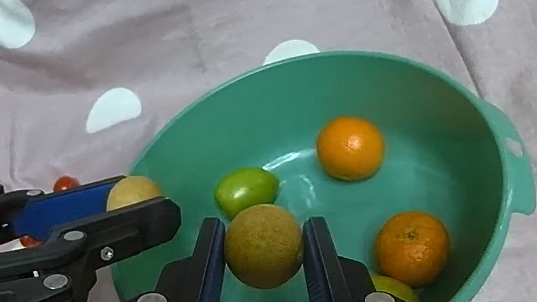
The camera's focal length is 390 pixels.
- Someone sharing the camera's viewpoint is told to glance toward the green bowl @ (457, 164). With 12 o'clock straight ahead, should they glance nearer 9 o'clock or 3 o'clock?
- 3 o'clock
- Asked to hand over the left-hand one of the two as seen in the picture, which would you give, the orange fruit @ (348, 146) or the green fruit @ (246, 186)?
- the green fruit
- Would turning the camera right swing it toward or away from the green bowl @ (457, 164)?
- toward
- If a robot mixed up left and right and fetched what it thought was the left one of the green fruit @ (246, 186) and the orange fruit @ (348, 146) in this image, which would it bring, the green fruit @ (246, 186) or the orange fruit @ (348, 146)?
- the orange fruit
